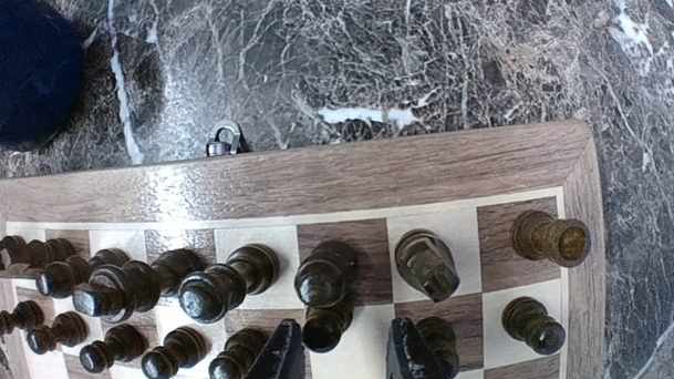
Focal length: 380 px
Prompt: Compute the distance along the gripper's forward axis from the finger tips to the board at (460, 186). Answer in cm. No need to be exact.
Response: 4

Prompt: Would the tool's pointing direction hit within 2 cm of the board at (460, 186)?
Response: no

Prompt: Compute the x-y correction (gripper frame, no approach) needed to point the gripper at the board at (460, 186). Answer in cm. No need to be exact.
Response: 4 to the right, then 2 up

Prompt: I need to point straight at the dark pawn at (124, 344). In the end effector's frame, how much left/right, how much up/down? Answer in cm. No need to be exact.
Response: 9 to the left, then 3 down

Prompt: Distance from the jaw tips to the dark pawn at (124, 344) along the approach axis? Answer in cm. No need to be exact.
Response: 1

